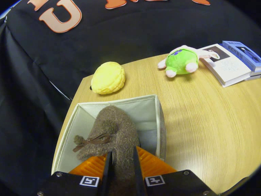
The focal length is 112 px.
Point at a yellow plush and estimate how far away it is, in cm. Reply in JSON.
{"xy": [108, 77], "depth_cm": 41.8}
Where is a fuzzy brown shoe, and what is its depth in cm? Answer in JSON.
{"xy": [113, 135], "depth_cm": 14.7}
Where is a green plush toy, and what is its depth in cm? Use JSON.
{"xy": [182, 61], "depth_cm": 31.4}
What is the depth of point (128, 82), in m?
0.491
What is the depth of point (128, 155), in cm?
12.1
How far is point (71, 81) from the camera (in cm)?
80.5
